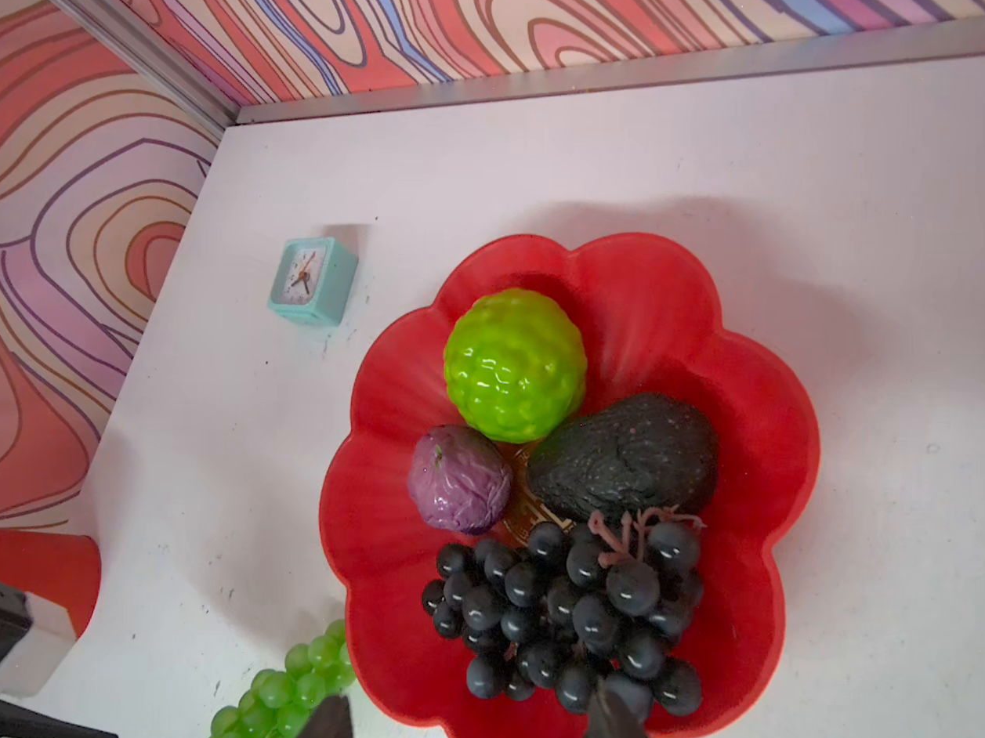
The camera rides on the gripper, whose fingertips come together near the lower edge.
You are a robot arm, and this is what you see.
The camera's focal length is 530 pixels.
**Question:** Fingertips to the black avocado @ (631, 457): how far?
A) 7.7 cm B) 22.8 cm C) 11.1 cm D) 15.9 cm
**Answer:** D) 15.9 cm

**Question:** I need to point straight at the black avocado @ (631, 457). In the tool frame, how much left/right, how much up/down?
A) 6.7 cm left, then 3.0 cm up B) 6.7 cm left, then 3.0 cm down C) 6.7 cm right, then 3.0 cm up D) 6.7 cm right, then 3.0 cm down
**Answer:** D) 6.7 cm right, then 3.0 cm down

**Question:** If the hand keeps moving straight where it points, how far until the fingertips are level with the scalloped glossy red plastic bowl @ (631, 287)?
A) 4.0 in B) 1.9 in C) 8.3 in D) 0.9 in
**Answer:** C) 8.3 in

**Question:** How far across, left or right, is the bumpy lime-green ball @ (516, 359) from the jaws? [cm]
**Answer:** 1.8 cm right

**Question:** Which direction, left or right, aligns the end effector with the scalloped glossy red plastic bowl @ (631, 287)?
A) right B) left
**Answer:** A) right

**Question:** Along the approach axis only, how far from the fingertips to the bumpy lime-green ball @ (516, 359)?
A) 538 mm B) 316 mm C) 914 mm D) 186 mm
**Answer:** D) 186 mm

